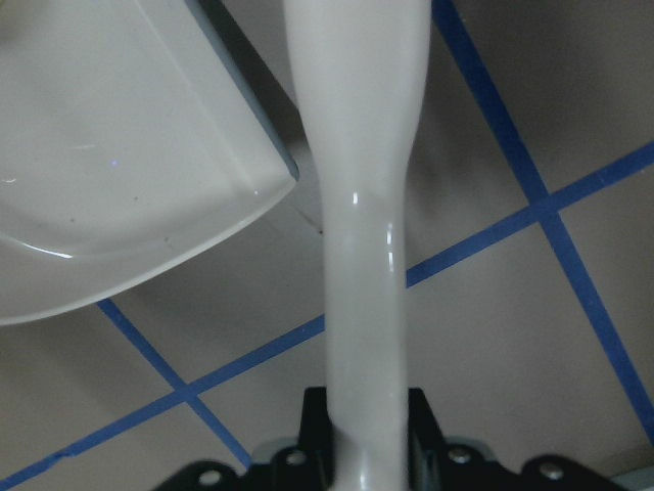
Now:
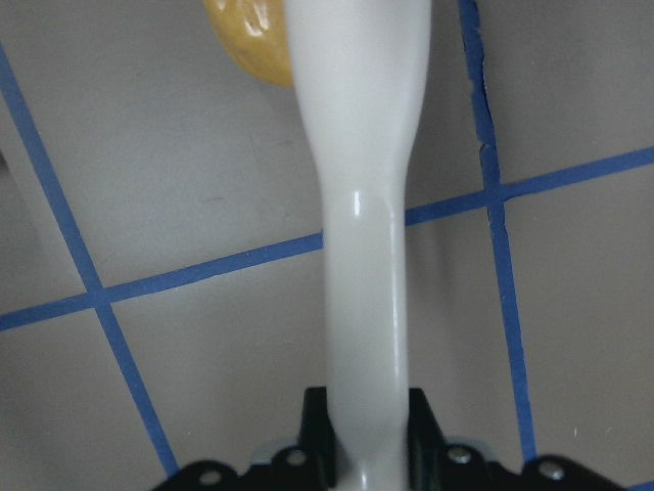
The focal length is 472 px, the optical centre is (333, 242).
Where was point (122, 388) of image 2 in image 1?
[578, 309]
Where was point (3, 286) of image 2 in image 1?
[436, 222]
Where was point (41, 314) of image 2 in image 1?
[480, 244]
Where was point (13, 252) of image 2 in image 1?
[445, 178]
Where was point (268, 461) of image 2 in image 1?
on the gripper
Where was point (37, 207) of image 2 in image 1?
[468, 115]
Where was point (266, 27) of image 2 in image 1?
out of view
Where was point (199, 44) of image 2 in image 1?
out of view
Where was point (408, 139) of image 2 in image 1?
moved
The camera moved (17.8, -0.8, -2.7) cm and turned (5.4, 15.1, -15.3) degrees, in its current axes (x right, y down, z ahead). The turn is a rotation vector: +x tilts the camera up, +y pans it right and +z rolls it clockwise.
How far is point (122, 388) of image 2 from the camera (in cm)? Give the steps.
In image 1: (578, 309)
Lens distortion: small
With the camera's turn undone = (578, 309) rotated by (-5.4, -15.1, 15.3) degrees = (412, 390)
Disparity in x = 412 - 122 = 290 px
Pixels from centre = 412 - 333 = 79 px
Depth = (focal length × move right - pixels from centre × move ahead) / disparity = (472 × 17.8 - 79 × (-2.7)) / 290 = (8401.6 - (-213.3)) / 290 = 8614.9 / 290 = 29.7 cm
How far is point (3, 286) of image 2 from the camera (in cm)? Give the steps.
In image 1: (436, 222)
Lens distortion: small
With the camera's turn undone = (436, 222) rotated by (-5.4, -15.1, 15.3) degrees = (307, 277)
Disparity in x = 307 - 3 = 304 px
Pixels from centre = 307 - 333 = -26 px
Depth = (focal length × move right - pixels from centre × move ahead) / disparity = (472 × 17.8 - (-26) × (-2.7)) / 304 = (8401.6 - 70.2) / 304 = 8331.4 / 304 = 27.4 cm
